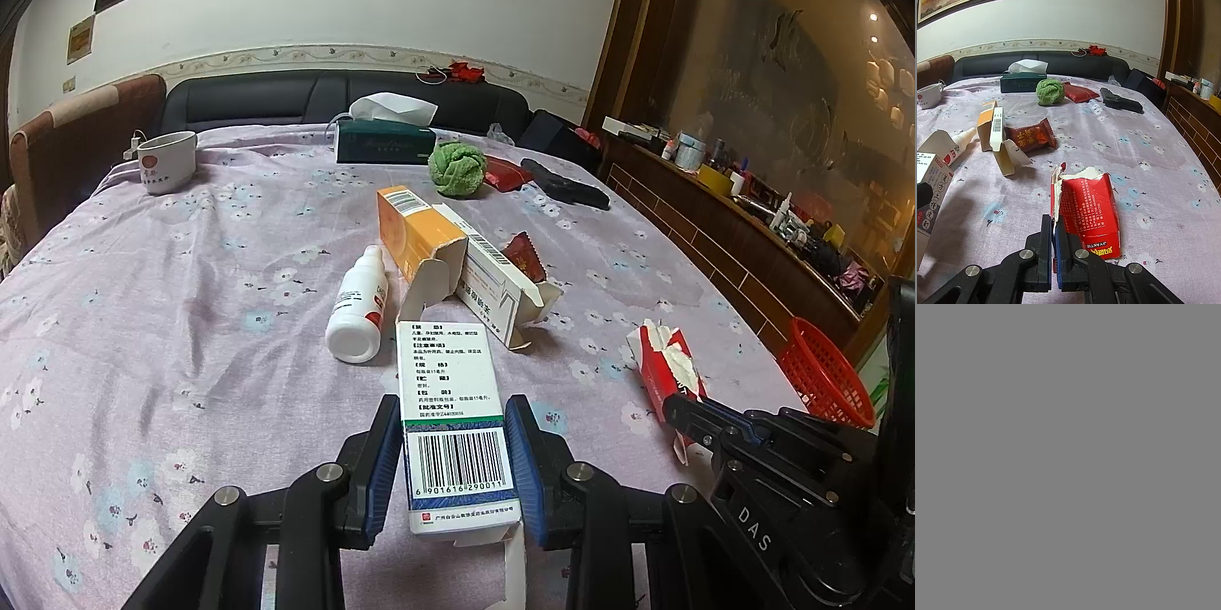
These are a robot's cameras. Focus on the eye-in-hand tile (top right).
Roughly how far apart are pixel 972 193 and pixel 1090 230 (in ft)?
0.445

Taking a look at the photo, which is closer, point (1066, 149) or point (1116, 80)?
point (1066, 149)

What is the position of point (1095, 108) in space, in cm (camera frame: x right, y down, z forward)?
(6.7, -10.9, 41.9)

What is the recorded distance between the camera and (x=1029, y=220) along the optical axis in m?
0.154

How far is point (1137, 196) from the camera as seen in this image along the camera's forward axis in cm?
19.8

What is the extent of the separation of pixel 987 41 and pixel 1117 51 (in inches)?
54.13

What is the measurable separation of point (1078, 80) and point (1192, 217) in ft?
1.976

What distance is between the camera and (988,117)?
8.59 inches

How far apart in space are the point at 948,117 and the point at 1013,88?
21.9cm

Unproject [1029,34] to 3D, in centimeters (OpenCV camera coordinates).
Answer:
(-35.5, -123.2, 145.2)

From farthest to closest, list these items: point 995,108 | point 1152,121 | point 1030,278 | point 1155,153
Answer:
1. point 1152,121
2. point 1155,153
3. point 995,108
4. point 1030,278

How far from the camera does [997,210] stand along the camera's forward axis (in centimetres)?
15.8

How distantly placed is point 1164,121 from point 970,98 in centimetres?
57.2

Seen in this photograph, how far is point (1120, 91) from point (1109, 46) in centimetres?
119.9

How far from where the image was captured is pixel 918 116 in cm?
34.1

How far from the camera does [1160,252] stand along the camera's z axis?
136mm

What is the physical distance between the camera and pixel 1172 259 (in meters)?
0.128

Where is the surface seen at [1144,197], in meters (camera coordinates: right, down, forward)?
(0.097, 0.054, 0.198)

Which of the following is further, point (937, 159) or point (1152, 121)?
point (1152, 121)

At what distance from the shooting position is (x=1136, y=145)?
0.300 meters

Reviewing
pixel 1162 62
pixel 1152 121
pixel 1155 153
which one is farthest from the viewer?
pixel 1162 62

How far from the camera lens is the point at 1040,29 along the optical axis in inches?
55.95

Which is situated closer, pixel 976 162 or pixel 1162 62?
pixel 976 162
